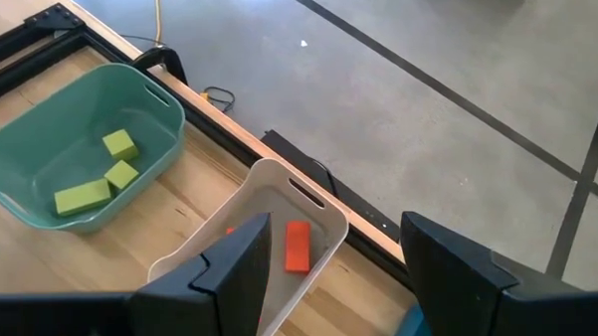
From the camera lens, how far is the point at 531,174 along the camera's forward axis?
1.613 meters

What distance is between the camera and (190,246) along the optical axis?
15.07 inches

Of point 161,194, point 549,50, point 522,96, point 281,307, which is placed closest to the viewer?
point 281,307

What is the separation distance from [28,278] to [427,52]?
2.046 m

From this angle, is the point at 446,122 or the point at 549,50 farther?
the point at 549,50

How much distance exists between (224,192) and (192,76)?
4.309 ft

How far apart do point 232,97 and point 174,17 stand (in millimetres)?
620

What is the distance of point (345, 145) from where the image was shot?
1540 millimetres

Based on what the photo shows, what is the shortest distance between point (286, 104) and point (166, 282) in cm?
157.3

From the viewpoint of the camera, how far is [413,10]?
2.057 m

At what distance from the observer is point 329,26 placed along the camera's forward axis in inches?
74.52

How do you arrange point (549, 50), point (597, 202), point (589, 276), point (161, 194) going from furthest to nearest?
point (549, 50)
point (597, 202)
point (589, 276)
point (161, 194)

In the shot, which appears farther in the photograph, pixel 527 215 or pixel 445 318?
pixel 527 215

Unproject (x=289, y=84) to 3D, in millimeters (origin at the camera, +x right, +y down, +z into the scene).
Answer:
(-50, -426, 1659)

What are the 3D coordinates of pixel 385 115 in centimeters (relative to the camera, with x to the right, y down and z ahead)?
(44.8, -27.0, 165.2)

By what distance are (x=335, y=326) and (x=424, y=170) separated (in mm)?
1278

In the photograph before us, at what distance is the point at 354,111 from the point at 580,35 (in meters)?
1.916

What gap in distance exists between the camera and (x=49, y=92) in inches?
19.57

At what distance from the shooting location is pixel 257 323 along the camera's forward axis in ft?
0.288

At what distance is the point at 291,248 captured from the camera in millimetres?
404

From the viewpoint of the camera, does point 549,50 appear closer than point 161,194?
No

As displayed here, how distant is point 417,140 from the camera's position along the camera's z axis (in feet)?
5.271

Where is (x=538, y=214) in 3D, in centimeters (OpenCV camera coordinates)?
(116.6, 22.5, 151.3)
